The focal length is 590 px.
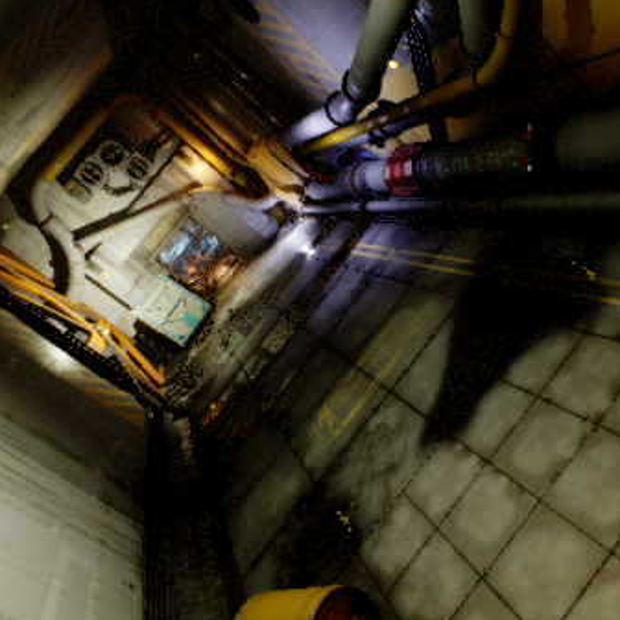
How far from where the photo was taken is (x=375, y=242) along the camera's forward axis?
11.5 meters

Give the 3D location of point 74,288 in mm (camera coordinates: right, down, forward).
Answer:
(-7186, -664, 18235)

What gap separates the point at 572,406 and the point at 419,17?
243 inches

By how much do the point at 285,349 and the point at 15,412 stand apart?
4.82 m

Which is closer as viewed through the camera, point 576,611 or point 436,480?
point 576,611

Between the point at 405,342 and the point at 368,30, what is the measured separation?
13.1 feet

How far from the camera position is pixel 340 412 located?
8.14m

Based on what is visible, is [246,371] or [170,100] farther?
[170,100]

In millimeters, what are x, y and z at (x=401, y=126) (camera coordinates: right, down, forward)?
(1596, -3192, 10181)

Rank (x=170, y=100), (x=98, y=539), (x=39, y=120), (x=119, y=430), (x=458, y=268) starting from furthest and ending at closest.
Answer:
(x=170, y=100)
(x=39, y=120)
(x=119, y=430)
(x=458, y=268)
(x=98, y=539)

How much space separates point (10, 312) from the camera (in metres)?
12.8

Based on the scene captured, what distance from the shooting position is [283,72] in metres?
14.1

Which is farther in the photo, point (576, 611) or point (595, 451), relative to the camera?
point (595, 451)

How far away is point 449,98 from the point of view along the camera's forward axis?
24.7ft

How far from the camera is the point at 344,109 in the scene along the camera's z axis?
9.93 meters

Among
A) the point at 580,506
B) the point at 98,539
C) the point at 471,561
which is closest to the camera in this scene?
the point at 580,506

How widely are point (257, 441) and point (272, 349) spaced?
2842 mm

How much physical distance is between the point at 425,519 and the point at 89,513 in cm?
455

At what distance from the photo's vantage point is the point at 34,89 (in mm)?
13374

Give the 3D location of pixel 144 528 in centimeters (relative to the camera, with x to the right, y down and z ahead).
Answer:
(-230, 306, 835)

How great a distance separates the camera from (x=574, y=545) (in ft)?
13.6

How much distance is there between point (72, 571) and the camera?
6.41 meters

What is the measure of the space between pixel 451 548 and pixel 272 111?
14618 millimetres
